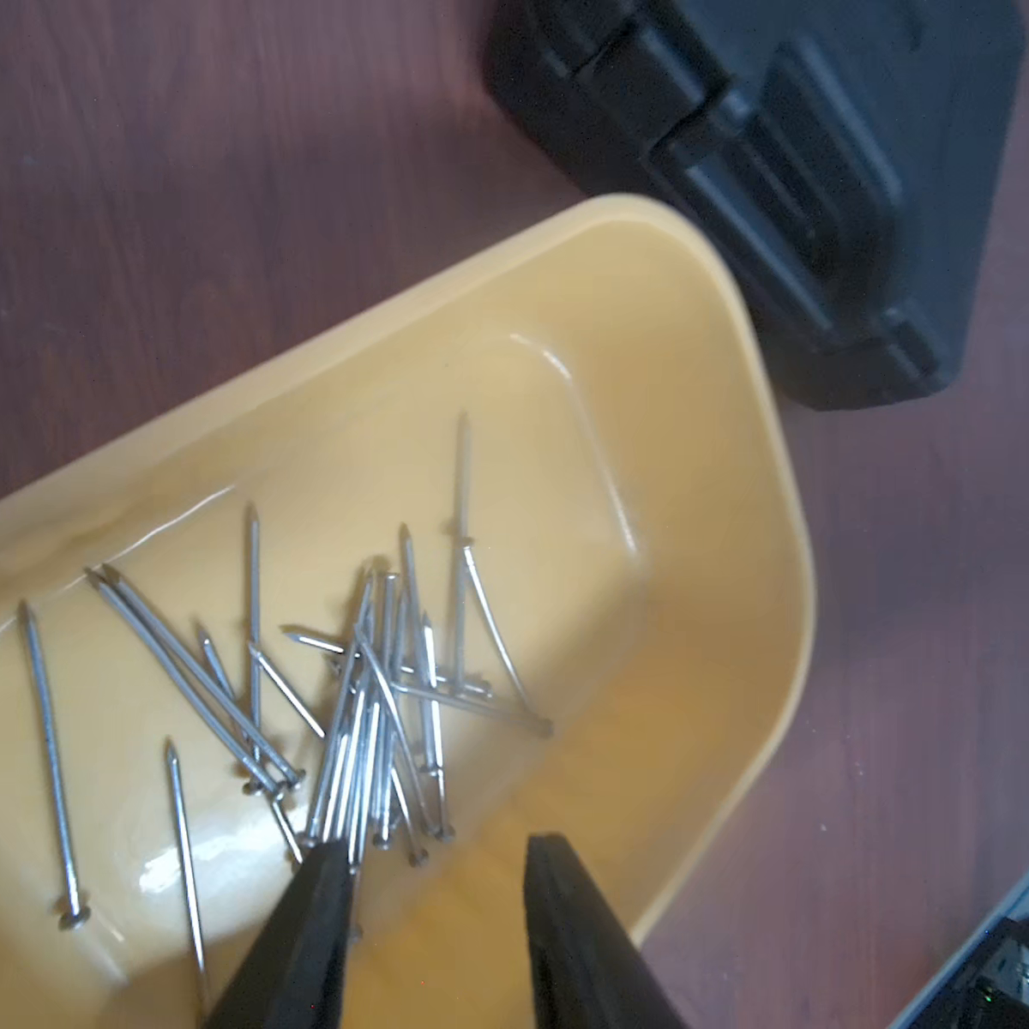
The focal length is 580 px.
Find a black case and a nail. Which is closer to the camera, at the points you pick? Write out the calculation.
Black case: at (812, 123), depth ≈ 19.2 cm
Nail: at (75, 909), depth ≈ 14.2 cm
Depths: 14.2 < 19.2
Answer: nail
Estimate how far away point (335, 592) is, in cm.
17.5
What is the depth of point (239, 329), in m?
0.160
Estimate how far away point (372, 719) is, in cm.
17.7
